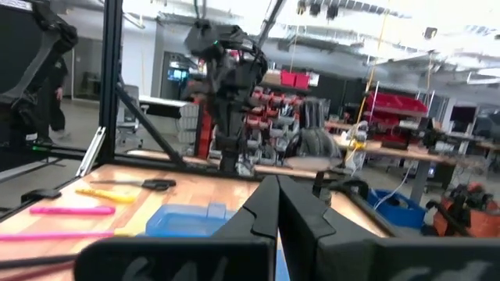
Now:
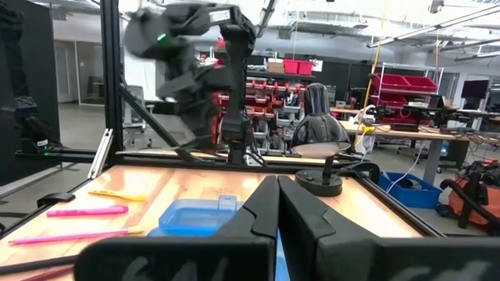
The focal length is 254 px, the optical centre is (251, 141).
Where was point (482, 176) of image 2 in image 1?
[466, 198]
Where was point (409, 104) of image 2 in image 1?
[400, 123]
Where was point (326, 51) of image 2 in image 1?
[323, 66]
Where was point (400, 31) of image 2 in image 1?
[395, 53]
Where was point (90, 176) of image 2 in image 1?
[78, 173]
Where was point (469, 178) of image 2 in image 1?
[454, 200]
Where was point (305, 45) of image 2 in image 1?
[302, 58]
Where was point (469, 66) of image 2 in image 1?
[458, 92]
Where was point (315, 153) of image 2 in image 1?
[306, 166]
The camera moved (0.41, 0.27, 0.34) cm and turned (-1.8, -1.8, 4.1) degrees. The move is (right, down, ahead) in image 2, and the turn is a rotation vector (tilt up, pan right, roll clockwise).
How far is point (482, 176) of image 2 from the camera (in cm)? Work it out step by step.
In image 1: (466, 198)
Lens distortion: small
With the camera's turn undone = (466, 198) rotated by (1.8, 1.8, -4.1) degrees = (482, 175)
Parallax in y = 175 - 176 = -1 px, too small to triangulate
Estimated depth ≈ 210.2 cm
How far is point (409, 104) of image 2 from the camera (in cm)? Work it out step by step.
In image 1: (400, 123)
Lens distortion: small
With the camera's turn undone = (400, 123) rotated by (1.8, 1.8, -4.1) degrees = (409, 103)
Parallax in y = 103 - 104 = -1 px, too small to triangulate
Estimated depth ≈ 343.0 cm
